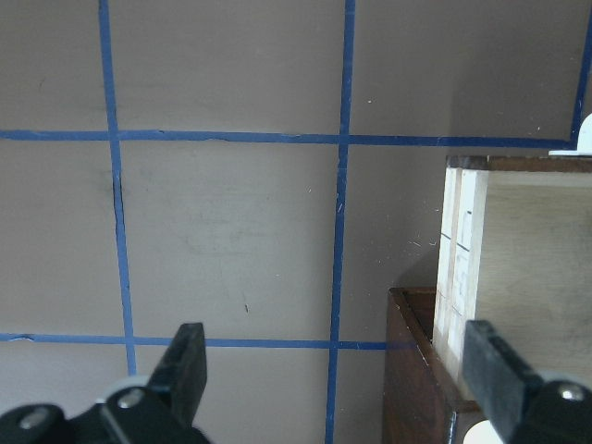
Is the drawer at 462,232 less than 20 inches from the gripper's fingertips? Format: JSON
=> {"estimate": true}
